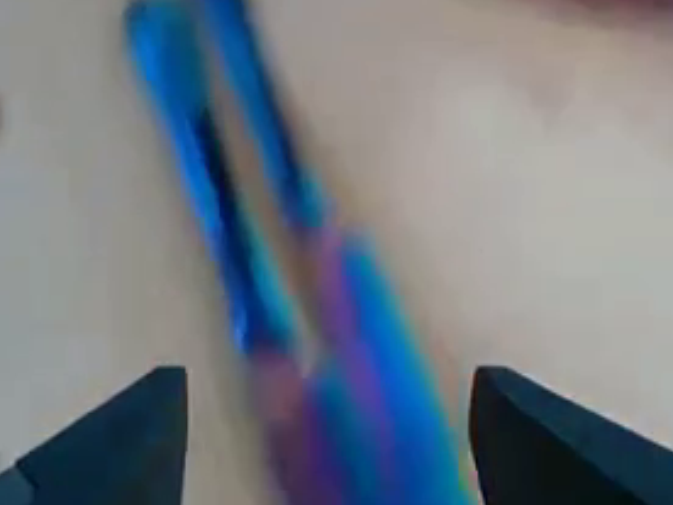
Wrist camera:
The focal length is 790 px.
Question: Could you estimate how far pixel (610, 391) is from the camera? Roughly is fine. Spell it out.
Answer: one hundred ninety-six millimetres

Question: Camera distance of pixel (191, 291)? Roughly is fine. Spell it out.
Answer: one hundred eighty-two millimetres

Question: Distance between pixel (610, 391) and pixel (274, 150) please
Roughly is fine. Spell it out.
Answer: one hundred four millimetres

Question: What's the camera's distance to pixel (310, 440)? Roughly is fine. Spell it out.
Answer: one hundred seventy millimetres

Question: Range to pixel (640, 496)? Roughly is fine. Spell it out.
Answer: seventy millimetres

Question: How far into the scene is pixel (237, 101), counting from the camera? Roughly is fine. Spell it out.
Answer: two hundred seventeen millimetres

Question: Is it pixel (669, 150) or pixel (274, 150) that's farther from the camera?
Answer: pixel (669, 150)

